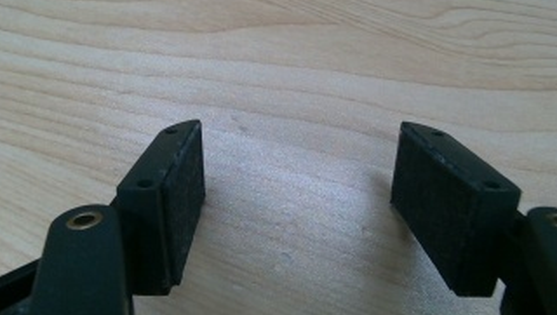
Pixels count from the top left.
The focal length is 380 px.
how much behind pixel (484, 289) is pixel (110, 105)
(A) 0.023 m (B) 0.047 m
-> (B) 0.047 m
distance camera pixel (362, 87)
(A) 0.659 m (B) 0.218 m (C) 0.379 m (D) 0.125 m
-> (D) 0.125 m
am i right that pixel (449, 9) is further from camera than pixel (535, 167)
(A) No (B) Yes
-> (B) Yes
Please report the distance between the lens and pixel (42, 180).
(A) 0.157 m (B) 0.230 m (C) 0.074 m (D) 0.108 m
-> (D) 0.108 m
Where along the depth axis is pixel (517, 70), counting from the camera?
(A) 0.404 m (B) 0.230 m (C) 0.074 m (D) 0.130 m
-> (D) 0.130 m
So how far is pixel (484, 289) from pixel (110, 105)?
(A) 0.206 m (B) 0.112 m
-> (B) 0.112 m
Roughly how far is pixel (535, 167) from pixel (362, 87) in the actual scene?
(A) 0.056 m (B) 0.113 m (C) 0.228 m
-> (A) 0.056 m
